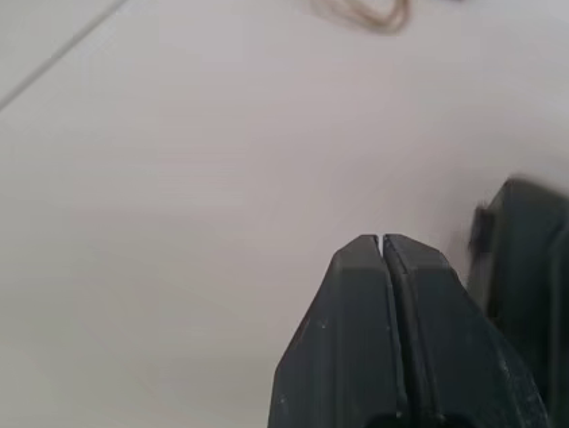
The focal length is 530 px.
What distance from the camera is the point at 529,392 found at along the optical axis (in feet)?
0.197

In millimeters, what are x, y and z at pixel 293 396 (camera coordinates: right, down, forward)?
(1, 21, 62)

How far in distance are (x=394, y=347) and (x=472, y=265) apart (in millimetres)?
178

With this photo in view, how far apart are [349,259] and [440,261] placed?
0.043ft

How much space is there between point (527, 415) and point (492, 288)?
15.0cm

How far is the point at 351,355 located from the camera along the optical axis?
0.061 m

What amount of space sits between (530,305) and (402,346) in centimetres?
14.9

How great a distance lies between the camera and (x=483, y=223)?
0.232 m

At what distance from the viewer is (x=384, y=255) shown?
8.2 cm

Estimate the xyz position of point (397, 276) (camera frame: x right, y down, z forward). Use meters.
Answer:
(0.016, 0.009, 0.074)

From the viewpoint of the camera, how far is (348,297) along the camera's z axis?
2.75 inches

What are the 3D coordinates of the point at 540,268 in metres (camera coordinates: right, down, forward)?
(0.101, 0.021, 0.204)

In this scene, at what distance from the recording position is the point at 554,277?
0.660ft

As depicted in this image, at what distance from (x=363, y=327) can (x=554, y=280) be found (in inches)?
6.53

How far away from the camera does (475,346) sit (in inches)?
2.48

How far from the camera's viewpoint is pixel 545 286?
197mm

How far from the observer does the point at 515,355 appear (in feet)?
0.213

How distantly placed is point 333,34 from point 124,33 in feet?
0.436
